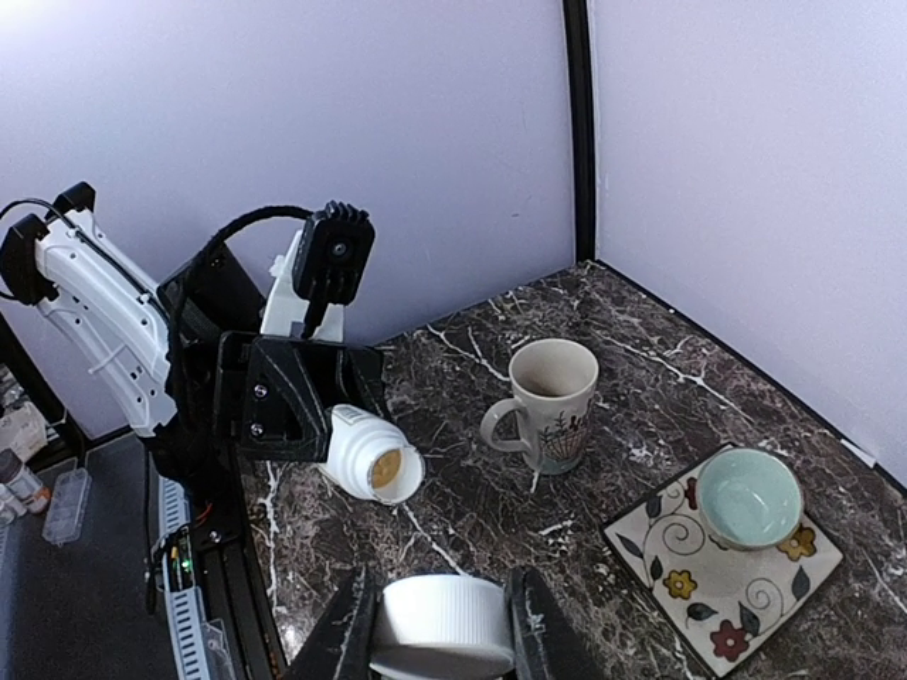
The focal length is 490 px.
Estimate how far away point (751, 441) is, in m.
0.52
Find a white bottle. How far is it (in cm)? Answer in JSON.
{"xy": [373, 463], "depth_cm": 17.6}
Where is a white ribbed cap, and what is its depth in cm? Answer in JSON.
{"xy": [442, 626], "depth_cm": 7.1}
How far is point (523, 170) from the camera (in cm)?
80.6
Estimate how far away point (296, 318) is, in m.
0.28
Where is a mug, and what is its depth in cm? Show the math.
Position in the image: (553, 371)
Opposite edges: (523, 456), (576, 343)
Size in pixels = √((576 - 523)² + (456 - 343)²) = 125 px
Physical size ≈ 13.8 cm
Depth = focal length · physical size / size in pixels = 490 · 13.8 / 125 = 54.1 cm
